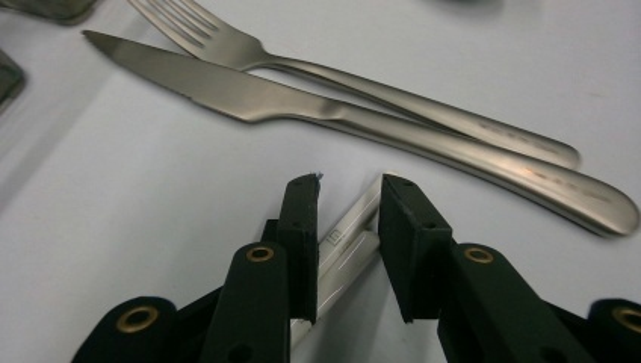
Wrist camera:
(1) Quick one: point x=207, y=253 or point x=380, y=27, which is farther out from the camera? Reply in plain English.
Solution: The farther one is point x=380, y=27.
(2) Which is farther out, point x=94, y=159 or point x=467, y=21? Reply in plain English.
Solution: Point x=467, y=21 lies farther out.
(3) Please tell me the depth of point x=337, y=76 as seen from the camera. Use centimetres. Reply in plain English.
Solution: Approximately 13.7 cm.
(4) What's the z-distance of point x=215, y=191 from the camera? Use centimetres. Reply in plain English.
Solution: 11.9 cm or so.
(5) If I'm looking through this camera, how far away is point x=606, y=112? Use centimetres. Reply in plain English.
Solution: The depth is 13.4 cm.
